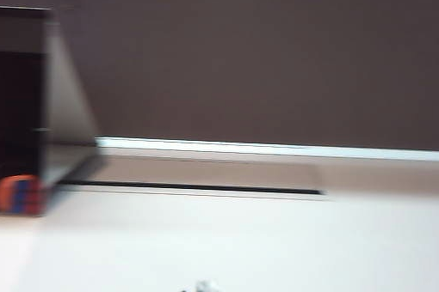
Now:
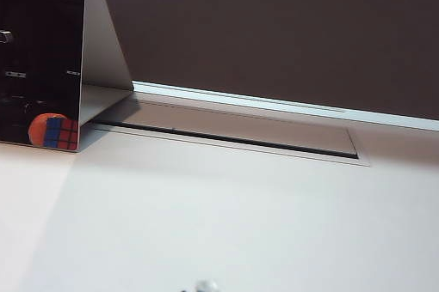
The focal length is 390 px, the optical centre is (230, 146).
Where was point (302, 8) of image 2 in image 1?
[257, 57]
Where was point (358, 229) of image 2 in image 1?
[326, 266]
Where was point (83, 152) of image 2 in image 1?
[51, 215]
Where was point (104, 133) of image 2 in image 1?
[73, 192]
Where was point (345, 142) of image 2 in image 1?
[310, 179]
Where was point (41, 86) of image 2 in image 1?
[7, 152]
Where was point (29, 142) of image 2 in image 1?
out of view
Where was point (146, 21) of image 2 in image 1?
[110, 79]
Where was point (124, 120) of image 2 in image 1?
[92, 177]
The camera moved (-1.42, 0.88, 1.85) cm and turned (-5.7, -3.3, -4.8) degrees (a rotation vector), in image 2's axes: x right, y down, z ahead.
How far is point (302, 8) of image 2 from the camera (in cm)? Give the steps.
Same point in image 1: (257, 57)
Lens distortion: small
Without the rotation = (257, 57) rotated by (5.7, 3.3, 4.8) degrees = (290, 18)
Disparity in x = 290 - 302 = -12 px
Pixels from centre = 290 - 230 = 60 px
Depth = (focal length * move right - pixels from centre * move ahead) / disparity = (390 * (-1.42) - 60 * 1.85) / (-12) = (-553.8 - 111) / (-12) = -664.8 / (-12) = 55.4 cm
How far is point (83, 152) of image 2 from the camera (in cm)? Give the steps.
Same point in image 1: (51, 215)
Lens distortion: small
Without the rotation = (51, 215) rotated by (5.7, 3.3, 4.8) degrees = (76, 161)
Disparity in y = 161 - 152 = 9 px, too small to triangulate
Depth by eye: about 45.9 cm
